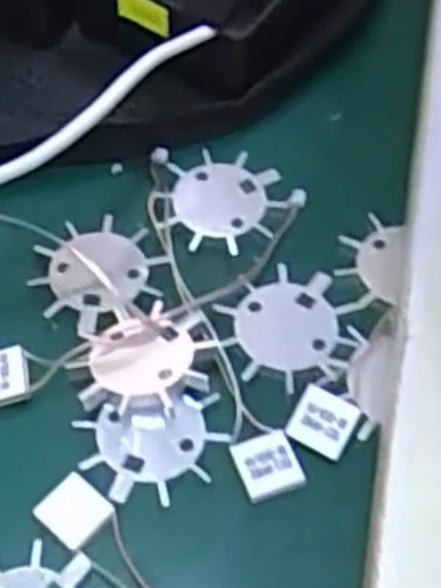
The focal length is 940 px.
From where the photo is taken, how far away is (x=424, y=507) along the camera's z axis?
0.22 m

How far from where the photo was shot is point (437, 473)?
0.747 ft

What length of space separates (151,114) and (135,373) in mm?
97

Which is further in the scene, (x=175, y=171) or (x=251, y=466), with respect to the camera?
(x=175, y=171)

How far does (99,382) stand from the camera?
25.5 centimetres

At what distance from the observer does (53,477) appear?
0.809 feet

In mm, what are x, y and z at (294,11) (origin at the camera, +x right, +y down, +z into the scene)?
(24, -93, 314)

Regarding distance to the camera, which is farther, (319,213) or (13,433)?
(319,213)

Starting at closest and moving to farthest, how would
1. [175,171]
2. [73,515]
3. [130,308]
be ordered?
[73,515], [130,308], [175,171]

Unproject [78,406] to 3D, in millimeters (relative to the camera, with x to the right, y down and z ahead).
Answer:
(-39, 31, 257)

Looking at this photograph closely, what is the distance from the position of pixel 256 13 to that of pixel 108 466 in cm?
15.0

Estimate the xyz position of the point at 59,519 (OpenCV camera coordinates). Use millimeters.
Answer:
(-42, 58, 241)

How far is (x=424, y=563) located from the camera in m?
0.22

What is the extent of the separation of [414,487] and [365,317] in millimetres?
61

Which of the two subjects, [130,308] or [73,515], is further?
[130,308]

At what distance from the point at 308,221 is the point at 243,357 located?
0.178 ft

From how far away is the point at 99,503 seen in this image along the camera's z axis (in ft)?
0.80

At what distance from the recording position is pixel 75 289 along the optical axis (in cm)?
27.9

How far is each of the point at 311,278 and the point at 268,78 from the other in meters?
0.08

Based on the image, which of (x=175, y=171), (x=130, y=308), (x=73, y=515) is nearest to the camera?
(x=73, y=515)

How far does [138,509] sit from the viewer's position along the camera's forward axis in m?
0.24

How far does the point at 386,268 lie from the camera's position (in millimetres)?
284

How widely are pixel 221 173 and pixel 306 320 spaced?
61 mm
